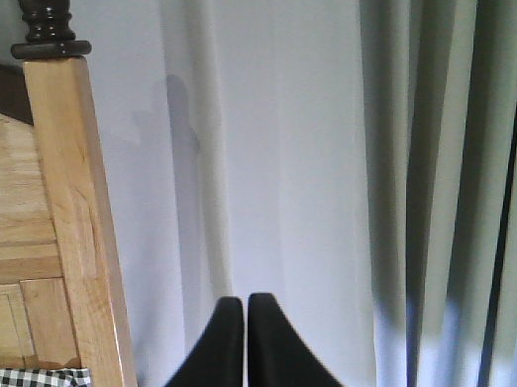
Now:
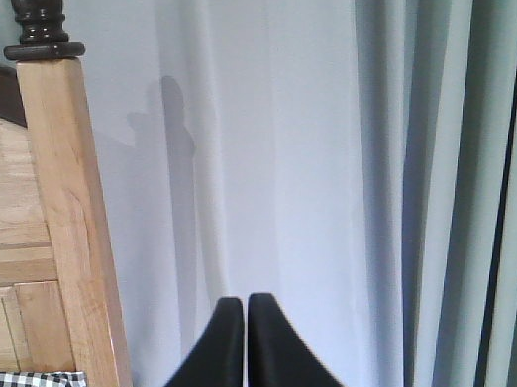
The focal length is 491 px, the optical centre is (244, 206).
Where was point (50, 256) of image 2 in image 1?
[55, 254]
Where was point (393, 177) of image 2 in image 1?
[397, 177]
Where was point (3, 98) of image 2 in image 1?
[10, 96]
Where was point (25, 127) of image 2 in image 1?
[31, 125]
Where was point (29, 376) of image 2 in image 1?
[34, 373]
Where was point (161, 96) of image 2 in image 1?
[167, 95]
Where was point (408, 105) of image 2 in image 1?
[413, 105]
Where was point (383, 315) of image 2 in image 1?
[387, 315]
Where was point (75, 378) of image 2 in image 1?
[80, 375]
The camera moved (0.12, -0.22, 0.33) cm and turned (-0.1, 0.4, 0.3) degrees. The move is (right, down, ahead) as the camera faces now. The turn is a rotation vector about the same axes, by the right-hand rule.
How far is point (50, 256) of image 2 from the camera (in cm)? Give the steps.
In image 1: (55, 254)
Lens distortion: small
Without the rotation = (55, 254) rotated by (0.1, -0.4, -0.3) degrees = (51, 254)
Shift in y = 254 - 256 = -2 px, too small to triangulate
Depth by eye ≈ 67.8 cm
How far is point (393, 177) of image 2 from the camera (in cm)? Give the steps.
In image 1: (397, 177)
Lens distortion: small
Without the rotation = (397, 177) rotated by (0.1, -0.4, -0.3) degrees = (393, 175)
Shift in y = 175 - 177 = -2 px, too small to triangulate
Depth by eye ≈ 82.7 cm
